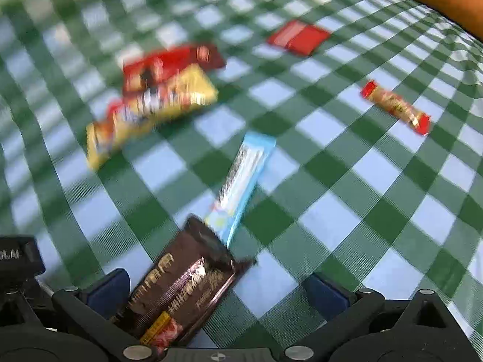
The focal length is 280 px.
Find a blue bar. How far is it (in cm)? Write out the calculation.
Pixel: (243, 179)
Endpoints: (225, 180), (252, 192)
Size in the image = sqrt((252 - 225)**2 + (192 - 180)**2) = 30 px
True size ~ 2.1 cm
Depth = focal length * true size / size in the image = 280 * 2.1 / 30 = 19.6 cm
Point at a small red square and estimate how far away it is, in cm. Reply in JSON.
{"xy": [299, 37], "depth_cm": 27.2}
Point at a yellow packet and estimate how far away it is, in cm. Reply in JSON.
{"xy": [156, 109], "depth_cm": 21.3}
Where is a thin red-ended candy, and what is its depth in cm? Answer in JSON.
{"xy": [394, 106], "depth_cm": 20.5}
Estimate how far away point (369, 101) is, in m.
0.215
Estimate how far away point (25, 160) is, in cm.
23.8
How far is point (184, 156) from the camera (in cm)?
20.9
